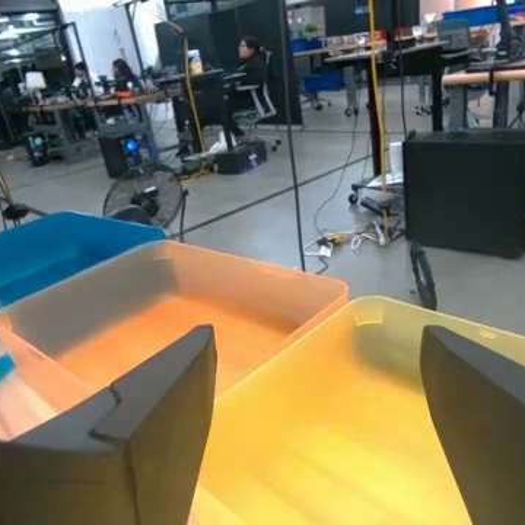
What is the remaining forward travel for the fingers to reach the translucent yellow plastic tray at (325, 454)? No need to be exact. Around 14 cm
Sideways, where's the translucent yellow plastic tray at (325, 454) compared to the fingertips? No need to be exact. Right by 2 cm
